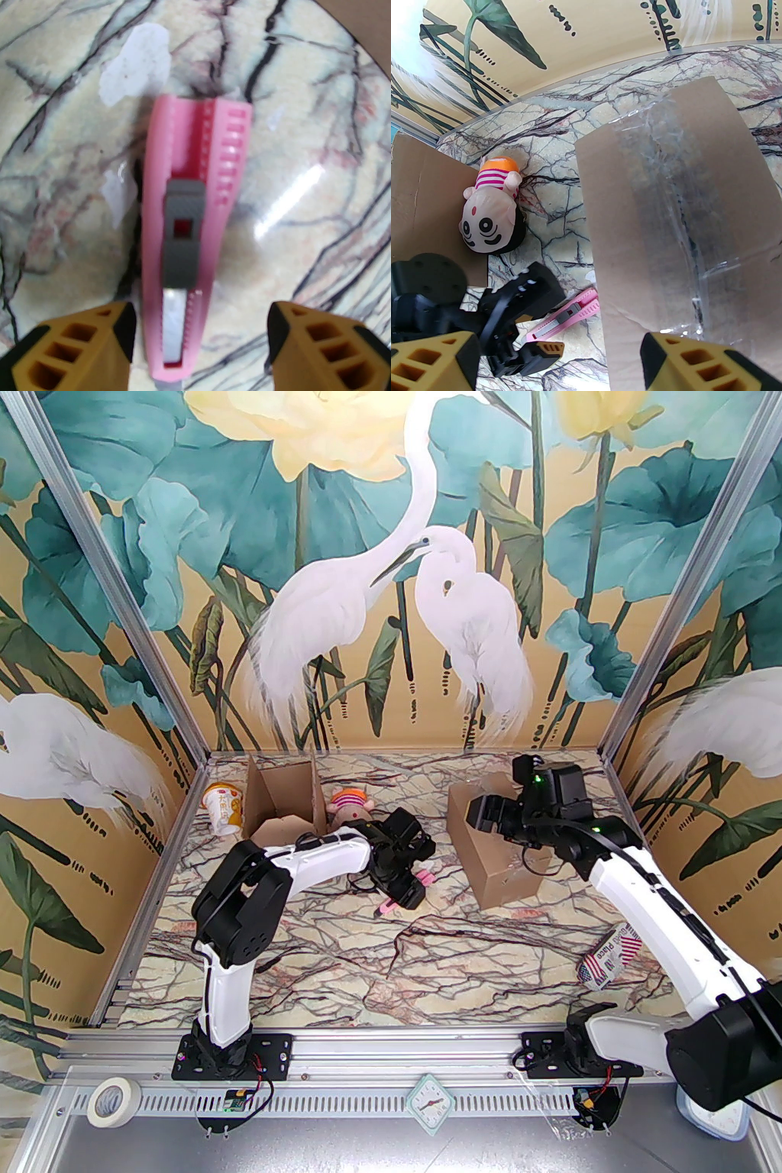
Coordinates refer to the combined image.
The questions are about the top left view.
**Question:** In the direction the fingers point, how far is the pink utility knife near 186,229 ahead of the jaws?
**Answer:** 1.0 cm

